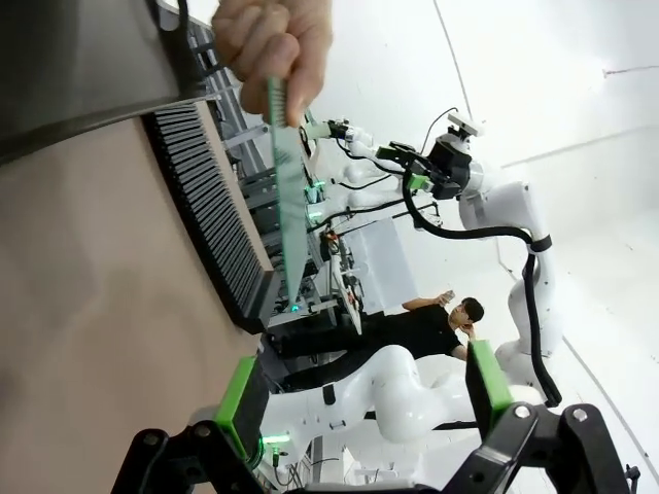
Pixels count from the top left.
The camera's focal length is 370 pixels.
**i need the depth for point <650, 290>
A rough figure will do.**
Approximately 10 ft.

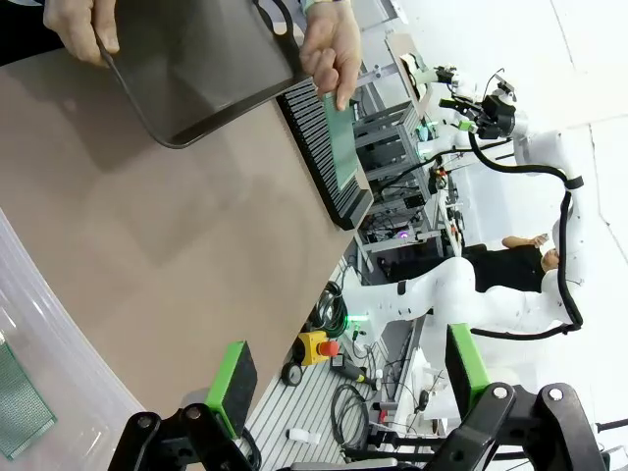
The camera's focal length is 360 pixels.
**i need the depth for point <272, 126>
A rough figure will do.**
Approximately 2 ft.

